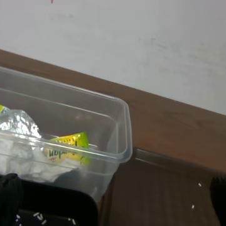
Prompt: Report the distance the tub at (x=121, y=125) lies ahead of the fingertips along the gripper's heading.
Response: 175 mm.

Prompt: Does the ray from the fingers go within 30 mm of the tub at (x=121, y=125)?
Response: No.

